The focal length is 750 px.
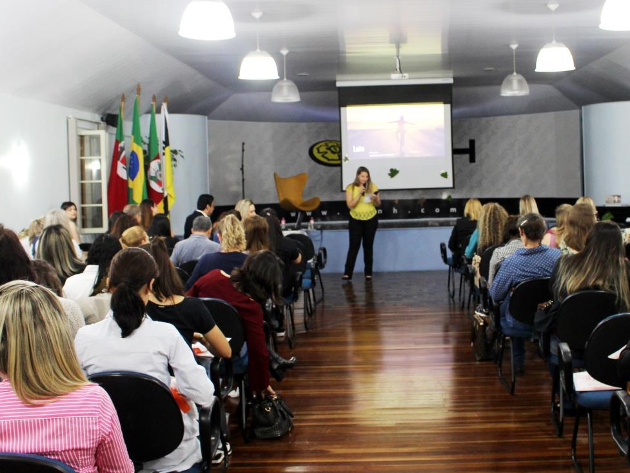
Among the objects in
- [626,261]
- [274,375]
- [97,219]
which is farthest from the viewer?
[97,219]

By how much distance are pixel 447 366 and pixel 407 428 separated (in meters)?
1.51

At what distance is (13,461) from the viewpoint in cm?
183

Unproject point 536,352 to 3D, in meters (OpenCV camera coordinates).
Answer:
(1.92, 1.01, 6.42)

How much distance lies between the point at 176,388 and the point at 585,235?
3.09 m

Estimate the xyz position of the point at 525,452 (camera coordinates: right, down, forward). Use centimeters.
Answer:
(115, 118, 407)

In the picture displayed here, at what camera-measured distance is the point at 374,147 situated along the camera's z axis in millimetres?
12631

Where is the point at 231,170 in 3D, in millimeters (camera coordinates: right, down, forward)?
(-1814, -1466, 16580)

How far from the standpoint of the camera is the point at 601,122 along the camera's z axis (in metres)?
13.2

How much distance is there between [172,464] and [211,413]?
338mm

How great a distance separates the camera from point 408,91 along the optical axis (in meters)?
12.7

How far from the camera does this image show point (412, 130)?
497 inches

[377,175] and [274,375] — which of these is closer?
[274,375]

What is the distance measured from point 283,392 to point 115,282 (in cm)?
270

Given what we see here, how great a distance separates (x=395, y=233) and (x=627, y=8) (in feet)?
24.2

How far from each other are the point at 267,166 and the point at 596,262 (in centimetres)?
1316

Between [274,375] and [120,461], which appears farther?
[274,375]

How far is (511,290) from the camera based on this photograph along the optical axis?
5.10m

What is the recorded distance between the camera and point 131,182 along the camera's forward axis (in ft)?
34.1

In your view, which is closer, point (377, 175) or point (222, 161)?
point (377, 175)

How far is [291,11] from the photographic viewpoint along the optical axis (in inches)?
310

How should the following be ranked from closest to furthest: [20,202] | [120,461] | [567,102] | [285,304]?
1. [120,461]
2. [285,304]
3. [20,202]
4. [567,102]

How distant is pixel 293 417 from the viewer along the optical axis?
4889 mm
